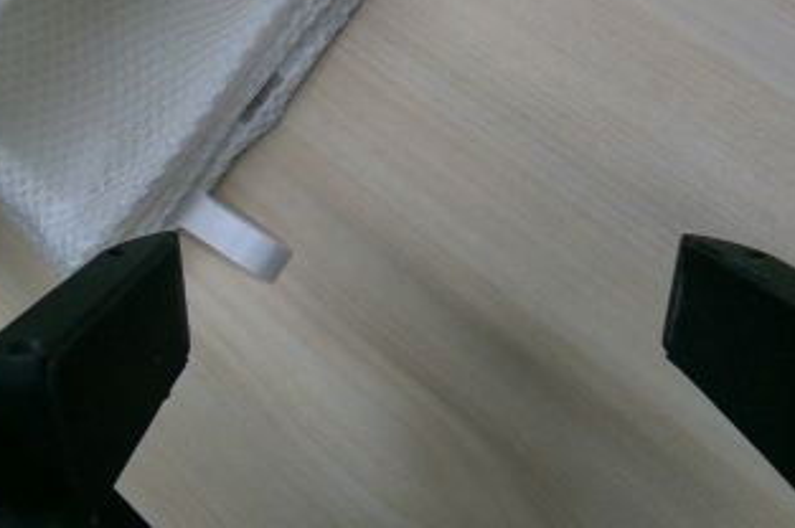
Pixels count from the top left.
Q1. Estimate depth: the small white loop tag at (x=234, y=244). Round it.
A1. 15 cm

